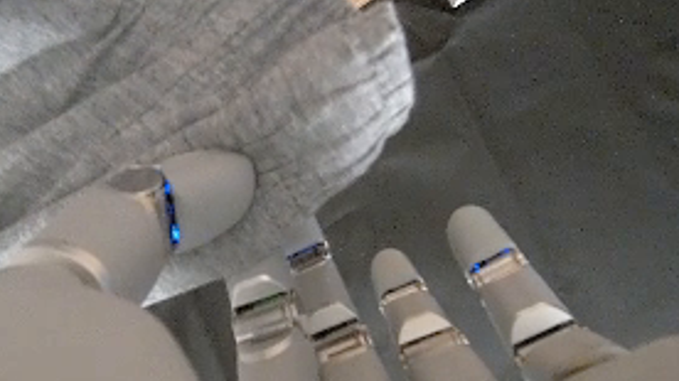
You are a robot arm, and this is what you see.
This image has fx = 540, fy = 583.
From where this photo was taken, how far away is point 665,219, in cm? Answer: 51.7 centimeters.
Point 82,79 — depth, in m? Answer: 0.157 meters.
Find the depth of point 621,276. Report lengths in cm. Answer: 51.1 centimeters.
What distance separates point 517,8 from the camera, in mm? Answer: 553 millimeters.
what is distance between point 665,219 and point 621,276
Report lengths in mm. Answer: 52 millimeters.
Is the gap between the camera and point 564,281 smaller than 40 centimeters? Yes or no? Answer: No.
